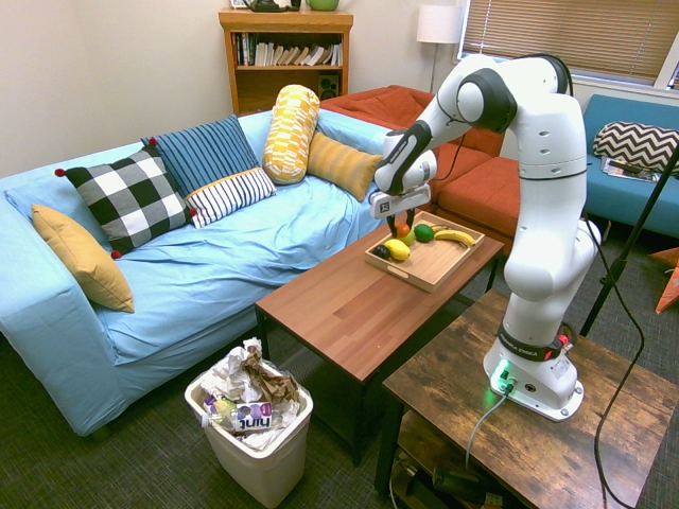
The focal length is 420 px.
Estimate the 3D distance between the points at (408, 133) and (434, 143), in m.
0.07
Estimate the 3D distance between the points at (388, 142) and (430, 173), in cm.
15.1
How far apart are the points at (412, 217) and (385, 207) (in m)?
0.12
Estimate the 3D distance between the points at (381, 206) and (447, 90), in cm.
45.1
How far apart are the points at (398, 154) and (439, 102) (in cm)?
16.4
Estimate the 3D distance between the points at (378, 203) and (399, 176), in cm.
20.7
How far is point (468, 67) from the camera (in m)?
0.84
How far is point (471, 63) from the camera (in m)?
0.84
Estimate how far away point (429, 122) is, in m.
0.96
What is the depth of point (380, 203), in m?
1.28
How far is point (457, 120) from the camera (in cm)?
92.7
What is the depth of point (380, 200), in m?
1.28
